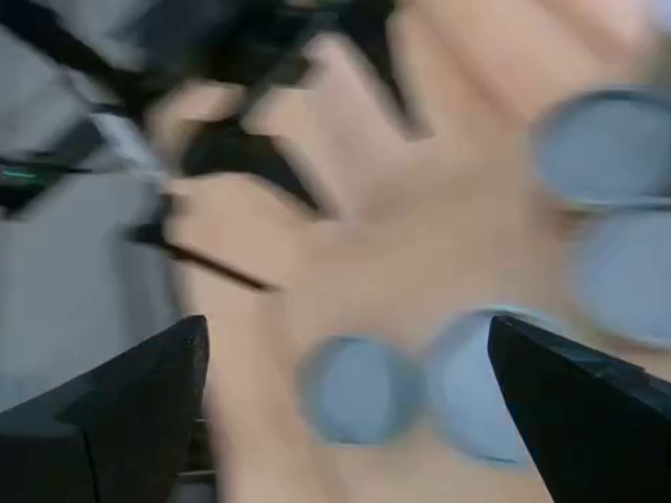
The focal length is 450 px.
Guess how far the spot at (617, 245) is from the lens. Reply in plain English. -> Roughly 20.6 cm.
Distance of the spot at (316, 28) from the lens? Reply in plain English. -> I'd say 23.9 cm.
Checking: how far is the spot at (485, 449) from my camera right now? Reply in plain English. -> It's 17.7 cm away.
The spot at (394, 282) vs the spot at (580, 137): is the first one farther from the camera? (yes/no) -> Yes.
What's the depth to the spot at (462, 432)? Reply in plain English. -> I'd say 18.3 cm.
how far away is the spot at (610, 31) from the camera in this shot
Reply in plain English. -> Its depth is about 34.1 cm.
Now find how far the spot at (580, 137) is from the spot at (617, 245). Reply in plain English. -> It's about 6.0 cm.
How far apart are the spot at (610, 31) and the spot at (316, 28) in real space, point to point? Reply in plain English. -> Close to 23.8 cm.
